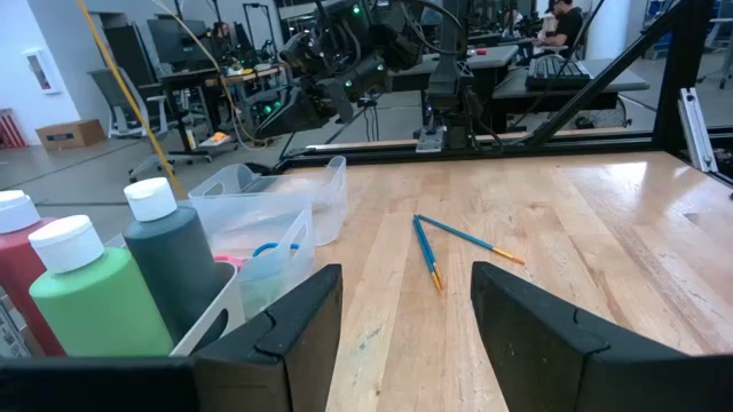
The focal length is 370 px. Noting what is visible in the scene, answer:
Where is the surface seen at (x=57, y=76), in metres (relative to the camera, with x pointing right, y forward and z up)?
(-4.023, 4.740, 1.727)

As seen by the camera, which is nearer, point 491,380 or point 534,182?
point 491,380

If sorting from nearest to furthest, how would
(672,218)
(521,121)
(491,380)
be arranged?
(491,380) < (672,218) < (521,121)

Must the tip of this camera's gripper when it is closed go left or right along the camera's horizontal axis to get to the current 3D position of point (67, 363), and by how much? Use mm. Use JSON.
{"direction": "left", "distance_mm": 39}

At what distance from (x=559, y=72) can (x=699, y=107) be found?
1.098ft

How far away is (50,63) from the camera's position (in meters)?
4.67

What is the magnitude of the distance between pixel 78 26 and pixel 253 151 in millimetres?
3177

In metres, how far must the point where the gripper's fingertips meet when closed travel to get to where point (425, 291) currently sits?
0.28

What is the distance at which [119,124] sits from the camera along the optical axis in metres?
3.70

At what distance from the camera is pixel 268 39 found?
4880mm

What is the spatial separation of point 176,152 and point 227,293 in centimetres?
418.2

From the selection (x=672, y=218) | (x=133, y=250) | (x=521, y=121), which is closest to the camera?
(x=133, y=250)

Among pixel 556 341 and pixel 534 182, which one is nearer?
pixel 556 341

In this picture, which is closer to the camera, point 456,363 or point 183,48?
point 456,363

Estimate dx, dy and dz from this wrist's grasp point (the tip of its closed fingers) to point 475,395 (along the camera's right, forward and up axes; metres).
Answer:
(0.066, 0.154, -0.114)

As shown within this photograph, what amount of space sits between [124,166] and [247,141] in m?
1.41

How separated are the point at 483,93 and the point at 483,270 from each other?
1.04 m

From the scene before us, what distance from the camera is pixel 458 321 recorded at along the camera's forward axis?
1.093 feet

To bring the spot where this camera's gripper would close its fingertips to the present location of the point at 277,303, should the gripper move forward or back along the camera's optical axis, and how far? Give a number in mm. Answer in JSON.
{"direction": "back", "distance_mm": 31}

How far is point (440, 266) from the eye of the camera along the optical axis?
16.28 inches

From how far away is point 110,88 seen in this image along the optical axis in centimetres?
349.6

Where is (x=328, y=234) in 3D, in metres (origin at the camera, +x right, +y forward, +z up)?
(-0.056, 0.502, -0.033)

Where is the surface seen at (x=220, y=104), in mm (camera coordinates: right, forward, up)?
(-1792, 4448, 1264)

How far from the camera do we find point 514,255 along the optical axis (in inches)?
16.36

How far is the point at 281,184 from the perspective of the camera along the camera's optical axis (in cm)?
64.1

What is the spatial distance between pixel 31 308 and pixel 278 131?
0.31 metres

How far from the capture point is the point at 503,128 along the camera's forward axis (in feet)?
3.45
